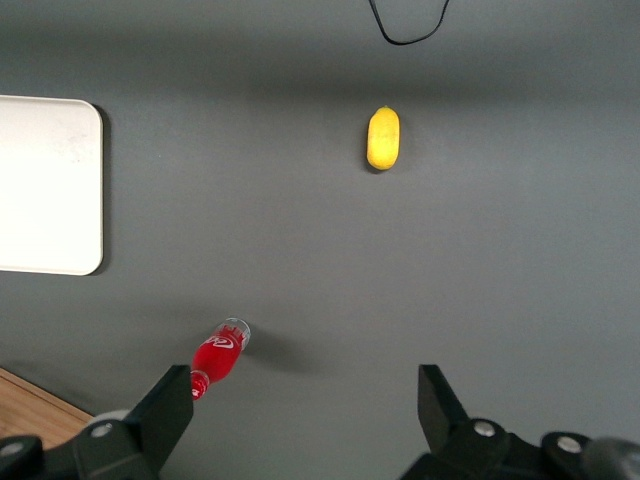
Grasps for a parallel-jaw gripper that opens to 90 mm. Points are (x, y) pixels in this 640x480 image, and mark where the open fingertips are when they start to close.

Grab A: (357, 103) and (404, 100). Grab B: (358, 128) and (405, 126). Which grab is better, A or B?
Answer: B

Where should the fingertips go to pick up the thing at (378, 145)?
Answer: [[360, 139], [402, 140]]

